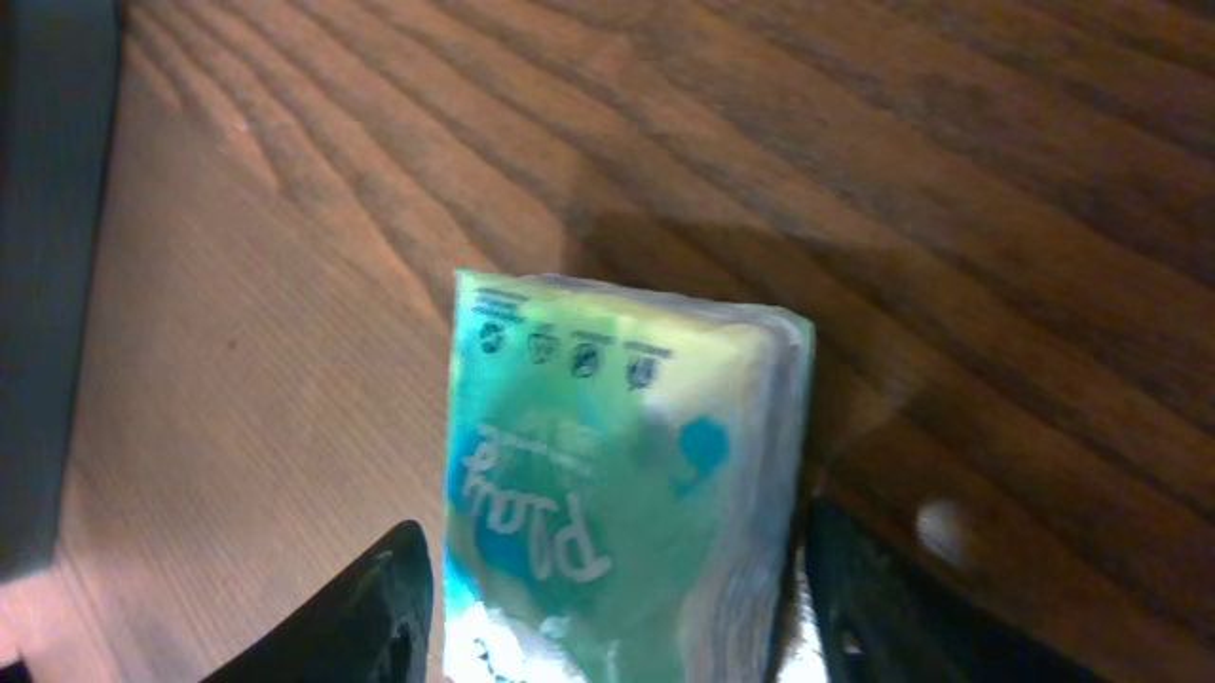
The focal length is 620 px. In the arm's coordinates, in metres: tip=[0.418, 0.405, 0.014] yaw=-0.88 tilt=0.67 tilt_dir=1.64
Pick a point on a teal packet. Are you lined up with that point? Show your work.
Teal packet: at (627, 416)
Spot straight below the gripper: (600, 564)
Error right in the picture ≈ 0.012 m
Error up in the picture ≈ 0.026 m
Picture right, in the arm's axes = (cos(yaw), sin(yaw)) = (cos(-0.88), sin(-0.88)) = (0.637, -0.771)
Picture up, in the arm's axes = (-sin(yaw), cos(yaw)) = (0.771, 0.637)
Move = error right · picture right + error up · picture up = 0.012 · (0.637, -0.771) + 0.026 · (0.771, 0.637) = (0.028, 0.007) m
New position = tip + move = (0.418, 0.405) + (0.028, 0.007) = (0.446, 0.412) m
Length of the move = √(0.028² + 0.007²) = 0.029 m
Lined up (within 0.02 m)? 0.029 ≥ 0.02, so no
